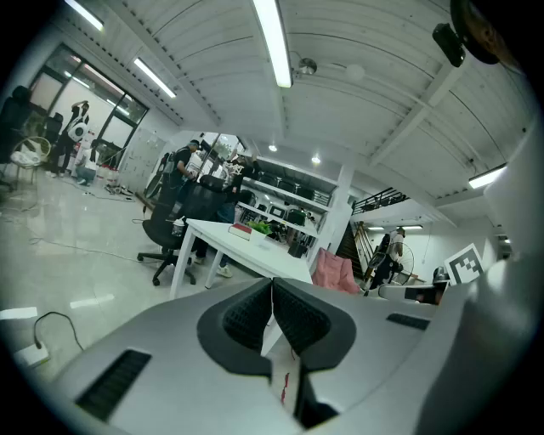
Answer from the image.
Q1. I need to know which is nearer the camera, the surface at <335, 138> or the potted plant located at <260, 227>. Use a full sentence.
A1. Between the potted plant located at <260, 227> and the surface at <335, 138>, the nearer to the camera turns out to be the potted plant located at <260, 227>.

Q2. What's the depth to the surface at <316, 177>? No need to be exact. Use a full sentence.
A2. The distance between the lens and the surface at <316, 177> is 2.0 m.

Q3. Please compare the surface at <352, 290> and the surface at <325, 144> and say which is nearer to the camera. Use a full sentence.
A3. Of the surface at <352, 290> and the surface at <325, 144>, the shallower in depth is the surface at <352, 290>.

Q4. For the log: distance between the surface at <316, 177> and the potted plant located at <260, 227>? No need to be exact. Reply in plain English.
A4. Straight-line distance, the surface at <316, 177> to the potted plant located at <260, 227>: 1.5 m.

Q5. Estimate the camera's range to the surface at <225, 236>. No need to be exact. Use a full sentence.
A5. The surface at <225, 236> is at a depth of 0.8 m.

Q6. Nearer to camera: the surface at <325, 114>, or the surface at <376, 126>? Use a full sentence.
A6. Comparing the surface at <325, 114> and the surface at <376, 126>, the smaller distance from the camera belongs to the surface at <376, 126>.

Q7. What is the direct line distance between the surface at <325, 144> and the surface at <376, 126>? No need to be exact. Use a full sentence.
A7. The surface at <325, 144> and the surface at <376, 126> sit about 1.2 m from each other.

